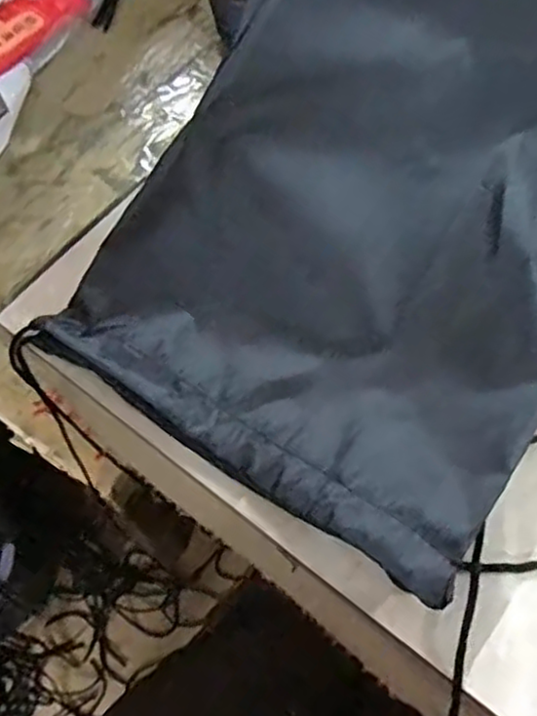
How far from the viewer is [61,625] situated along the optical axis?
101.0 cm

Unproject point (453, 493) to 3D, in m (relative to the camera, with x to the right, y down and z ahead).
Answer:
(0.091, 0.066, 0.353)

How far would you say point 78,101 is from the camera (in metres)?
0.542

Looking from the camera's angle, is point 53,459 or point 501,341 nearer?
point 501,341

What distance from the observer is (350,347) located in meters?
0.417

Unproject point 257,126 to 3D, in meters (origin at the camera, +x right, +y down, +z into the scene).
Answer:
(-0.007, -0.141, 0.426)

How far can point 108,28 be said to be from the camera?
0.575 metres

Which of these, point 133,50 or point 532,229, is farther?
point 133,50

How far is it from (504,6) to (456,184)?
11.7 cm

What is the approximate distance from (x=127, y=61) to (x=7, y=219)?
169 millimetres

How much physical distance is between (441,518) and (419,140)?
226mm

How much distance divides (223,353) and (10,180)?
224 millimetres

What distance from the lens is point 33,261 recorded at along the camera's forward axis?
0.475m

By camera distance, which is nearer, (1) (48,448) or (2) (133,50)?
(2) (133,50)

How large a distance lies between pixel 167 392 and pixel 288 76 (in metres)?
0.205

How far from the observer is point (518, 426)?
0.367 metres

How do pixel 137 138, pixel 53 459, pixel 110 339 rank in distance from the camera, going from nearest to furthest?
pixel 110 339 < pixel 137 138 < pixel 53 459

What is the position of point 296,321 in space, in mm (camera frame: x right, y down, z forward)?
(17, -22, 424)

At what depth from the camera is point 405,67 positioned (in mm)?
440

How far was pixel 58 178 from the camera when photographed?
51.0cm

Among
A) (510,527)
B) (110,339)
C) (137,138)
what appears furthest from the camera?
(137,138)

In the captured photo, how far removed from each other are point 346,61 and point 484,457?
0.252 m

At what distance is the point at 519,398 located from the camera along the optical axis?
375 mm
